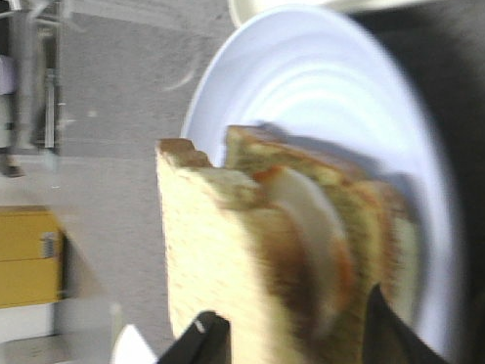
The bread at (x=236, y=258) is at a depth of 16.1 cm.
In the left-right direction, the bread at (x=236, y=258) is displaced from the claw by 2.0 cm left.
